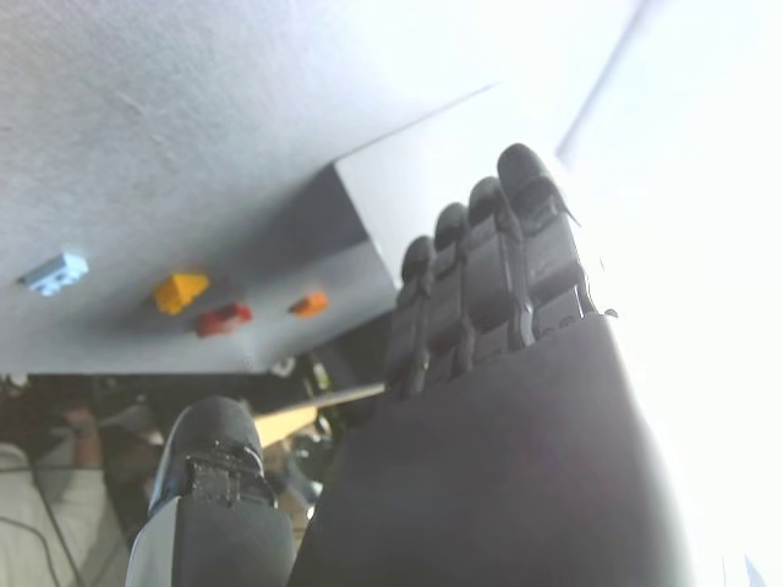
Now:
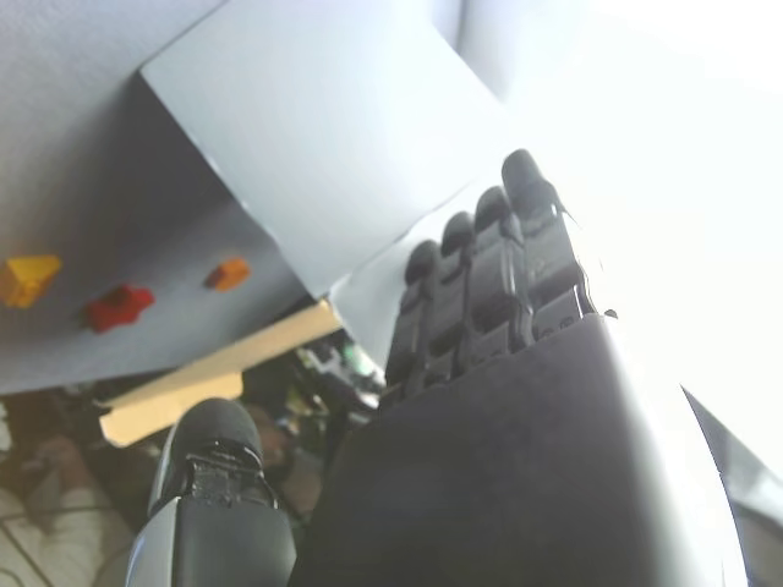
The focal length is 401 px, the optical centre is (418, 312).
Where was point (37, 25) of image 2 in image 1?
[287, 131]
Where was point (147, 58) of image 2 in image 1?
[341, 155]
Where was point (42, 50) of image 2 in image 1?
[281, 146]
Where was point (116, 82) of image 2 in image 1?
[314, 169]
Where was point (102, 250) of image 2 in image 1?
[237, 276]
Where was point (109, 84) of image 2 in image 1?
[309, 170]
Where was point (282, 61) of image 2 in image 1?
[443, 179]
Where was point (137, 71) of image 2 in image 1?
[331, 163]
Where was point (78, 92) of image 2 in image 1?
[287, 172]
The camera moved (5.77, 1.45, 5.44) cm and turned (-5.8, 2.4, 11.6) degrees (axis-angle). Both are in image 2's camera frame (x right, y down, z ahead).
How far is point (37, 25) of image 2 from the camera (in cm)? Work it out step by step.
Same point in image 1: (287, 131)
Lens distortion: too large to triangulate
Depth ≈ 16.9 cm
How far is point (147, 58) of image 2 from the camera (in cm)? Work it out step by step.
Same point in image 1: (341, 155)
Lens distortion: small
Without the rotation = (341, 155) rotated by (5.8, -2.4, -11.6) degrees = (284, 126)
Shift in x = 284 − 147 = 137 px
Pixels from centre = 284 − 418 = -134 px
Depth = (focal length × move right − pixels from centre × move ahead) ÷ shift = (401 × 5.77 − (-134) × 5.44) ÷ 137 = (2313.77 − (-728.96)) ÷ 137 = 3042.73 ÷ 137 = 22.2 cm
